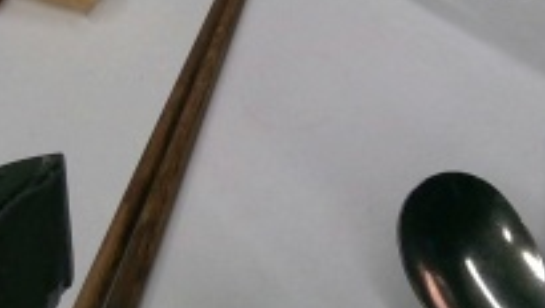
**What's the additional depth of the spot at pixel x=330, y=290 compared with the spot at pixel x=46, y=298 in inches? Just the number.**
2.9

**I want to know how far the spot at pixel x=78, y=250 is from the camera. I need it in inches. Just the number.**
6.8

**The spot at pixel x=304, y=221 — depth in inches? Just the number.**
6.7

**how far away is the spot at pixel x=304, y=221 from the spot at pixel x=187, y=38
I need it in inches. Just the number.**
3.9

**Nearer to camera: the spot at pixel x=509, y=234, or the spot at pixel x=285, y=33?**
spot at pixel x=509, y=234

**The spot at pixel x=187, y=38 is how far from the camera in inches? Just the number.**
9.1

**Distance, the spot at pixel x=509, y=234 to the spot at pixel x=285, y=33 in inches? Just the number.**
4.6

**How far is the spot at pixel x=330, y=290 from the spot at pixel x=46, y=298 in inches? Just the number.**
3.5

